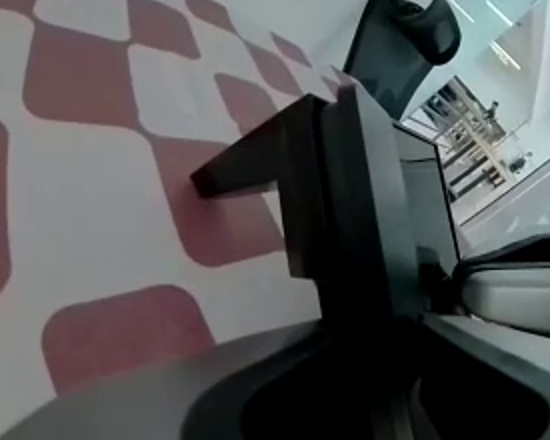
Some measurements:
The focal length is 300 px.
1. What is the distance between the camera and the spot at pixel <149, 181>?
16.4 cm
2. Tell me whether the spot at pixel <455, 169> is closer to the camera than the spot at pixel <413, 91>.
no
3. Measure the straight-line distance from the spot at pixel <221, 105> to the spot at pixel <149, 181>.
10.3 cm
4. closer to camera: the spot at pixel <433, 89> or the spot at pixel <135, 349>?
the spot at pixel <135, 349>
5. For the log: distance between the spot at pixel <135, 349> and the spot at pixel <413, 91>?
123.1 cm
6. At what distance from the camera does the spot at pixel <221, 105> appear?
23.6 cm
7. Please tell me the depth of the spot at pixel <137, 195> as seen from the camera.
15.6 cm
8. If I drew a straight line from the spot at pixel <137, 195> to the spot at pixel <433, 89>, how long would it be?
208.7 cm
